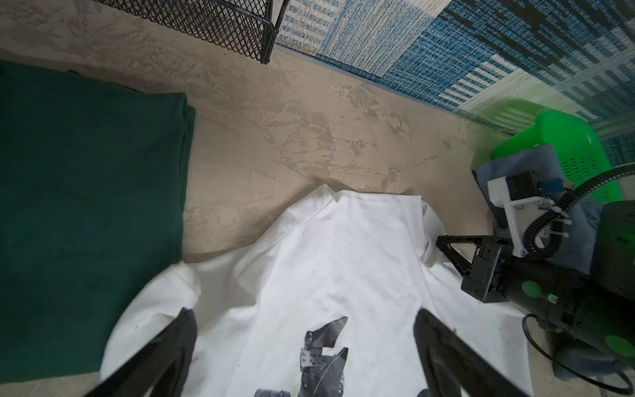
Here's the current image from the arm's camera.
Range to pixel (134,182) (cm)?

Roughly 19.3 centimeters.

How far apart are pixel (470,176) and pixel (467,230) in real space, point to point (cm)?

Roughly 10.8 centimeters.

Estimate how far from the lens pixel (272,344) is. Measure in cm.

Roughly 23.3 centimeters.

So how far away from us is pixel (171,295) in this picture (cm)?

Roughly 17.2 centimeters.

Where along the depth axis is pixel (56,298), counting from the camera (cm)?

Roughly 16.0 centimeters.

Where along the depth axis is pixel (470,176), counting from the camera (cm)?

Roughly 43.8 centimeters.

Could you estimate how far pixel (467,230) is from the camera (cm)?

Roughly 39.8 centimeters.

